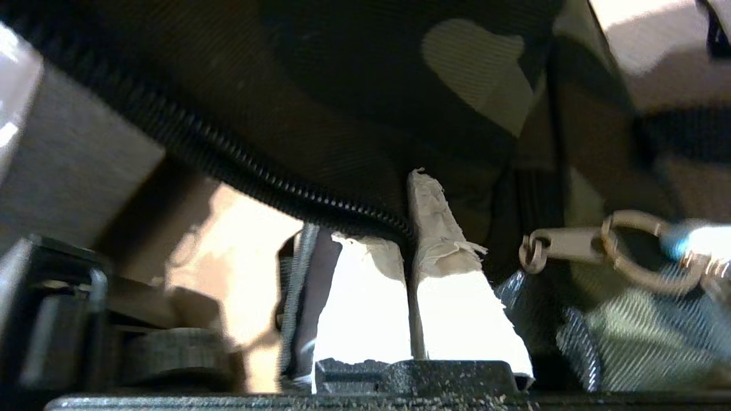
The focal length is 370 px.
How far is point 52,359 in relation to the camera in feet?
0.986

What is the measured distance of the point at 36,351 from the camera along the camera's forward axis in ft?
0.964

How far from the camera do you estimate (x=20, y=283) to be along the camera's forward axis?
1.001ft

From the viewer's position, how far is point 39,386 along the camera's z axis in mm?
285

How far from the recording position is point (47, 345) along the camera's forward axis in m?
0.302

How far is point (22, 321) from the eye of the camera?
296mm
